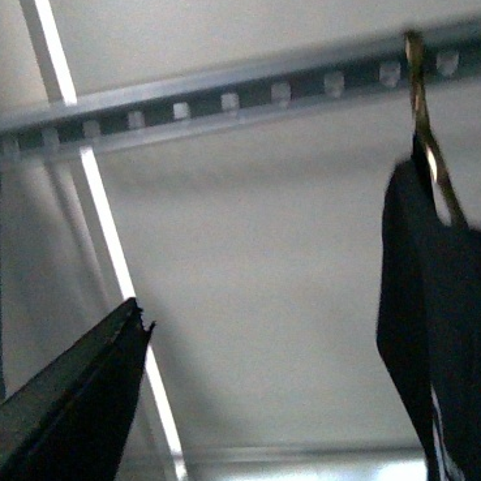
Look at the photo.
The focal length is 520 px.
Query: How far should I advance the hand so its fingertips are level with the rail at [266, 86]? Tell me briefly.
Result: 0.404 metres in the pointing direction.
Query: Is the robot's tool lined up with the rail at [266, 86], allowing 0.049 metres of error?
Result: no
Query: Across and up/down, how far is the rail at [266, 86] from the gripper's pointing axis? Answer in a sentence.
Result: The gripper should go 0.033 metres to the left and 0.094 metres down.
